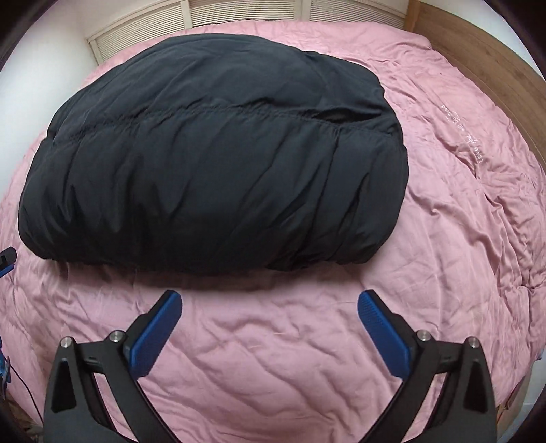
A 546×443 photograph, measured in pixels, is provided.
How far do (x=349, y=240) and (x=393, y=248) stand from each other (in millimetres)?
116

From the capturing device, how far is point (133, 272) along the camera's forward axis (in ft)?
0.780

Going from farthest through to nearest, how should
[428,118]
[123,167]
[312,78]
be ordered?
[428,118]
[312,78]
[123,167]

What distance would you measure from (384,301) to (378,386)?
120 mm

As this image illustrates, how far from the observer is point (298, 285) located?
24.4 centimetres

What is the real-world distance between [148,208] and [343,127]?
20.8cm

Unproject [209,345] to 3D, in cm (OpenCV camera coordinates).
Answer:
(-7.3, 13.9, 21.1)

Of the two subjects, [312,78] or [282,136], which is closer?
[282,136]

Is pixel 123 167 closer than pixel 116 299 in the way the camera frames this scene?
Yes

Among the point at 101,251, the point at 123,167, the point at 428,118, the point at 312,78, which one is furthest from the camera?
the point at 428,118

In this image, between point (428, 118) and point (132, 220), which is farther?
point (428, 118)

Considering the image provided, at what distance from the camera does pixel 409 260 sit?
0.823ft

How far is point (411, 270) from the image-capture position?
245 mm

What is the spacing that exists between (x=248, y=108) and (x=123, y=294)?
278mm

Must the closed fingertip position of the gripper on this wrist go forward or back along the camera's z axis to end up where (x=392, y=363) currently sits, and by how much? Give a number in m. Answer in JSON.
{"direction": "back", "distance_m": 0.069}

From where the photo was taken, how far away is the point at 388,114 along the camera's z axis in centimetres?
21.2

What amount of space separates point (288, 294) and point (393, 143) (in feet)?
0.729

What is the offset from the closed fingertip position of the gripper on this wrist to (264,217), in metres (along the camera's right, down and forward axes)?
(-0.006, -0.045, 0.041)

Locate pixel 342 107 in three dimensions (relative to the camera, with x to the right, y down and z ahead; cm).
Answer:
(8.3, -14.1, 20.5)

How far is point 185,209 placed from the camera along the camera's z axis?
0.521ft

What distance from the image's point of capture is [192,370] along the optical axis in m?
0.196

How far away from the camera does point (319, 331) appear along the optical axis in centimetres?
22.2

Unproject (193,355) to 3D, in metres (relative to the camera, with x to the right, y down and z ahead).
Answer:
(-0.093, 0.152, 0.204)

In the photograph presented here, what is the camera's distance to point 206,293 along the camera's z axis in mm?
235

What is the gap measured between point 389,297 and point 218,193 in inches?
9.57

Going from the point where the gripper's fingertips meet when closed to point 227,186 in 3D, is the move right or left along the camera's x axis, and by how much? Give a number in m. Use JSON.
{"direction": "left", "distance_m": 0.036}

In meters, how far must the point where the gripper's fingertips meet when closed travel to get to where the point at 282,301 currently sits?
0.119
